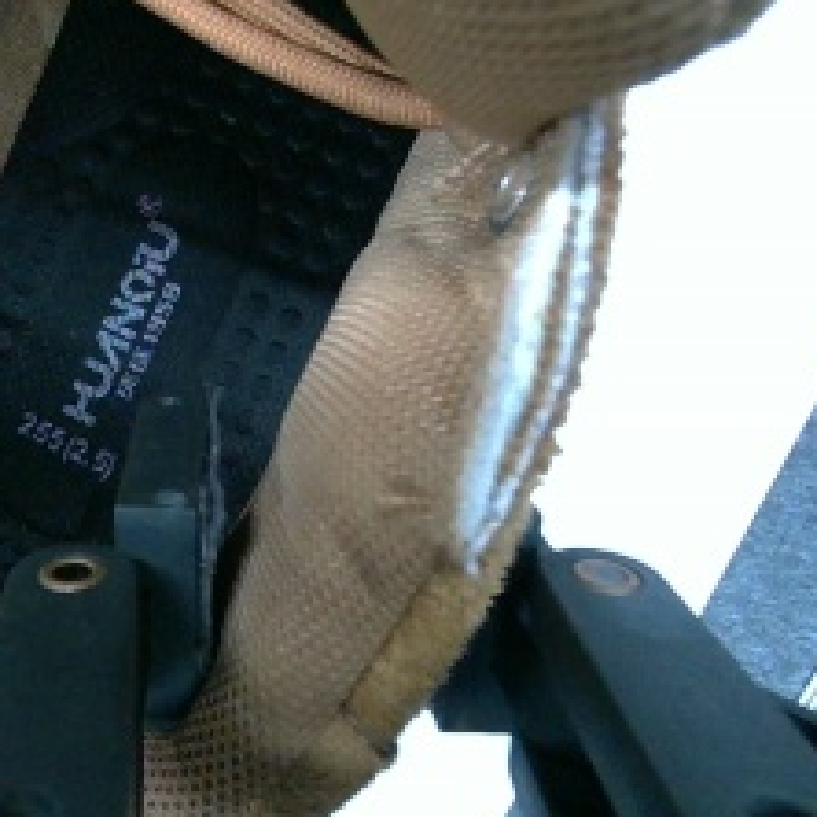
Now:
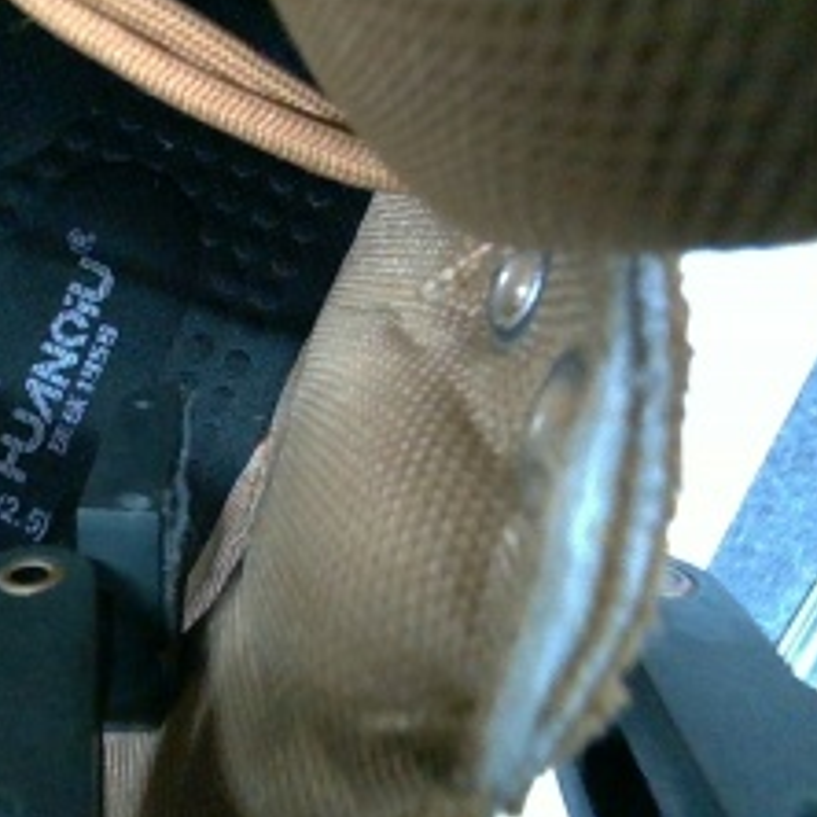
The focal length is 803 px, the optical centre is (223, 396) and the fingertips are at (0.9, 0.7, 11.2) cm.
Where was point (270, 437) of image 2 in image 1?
[306, 373]
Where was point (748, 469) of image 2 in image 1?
[775, 467]
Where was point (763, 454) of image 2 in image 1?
[792, 454]
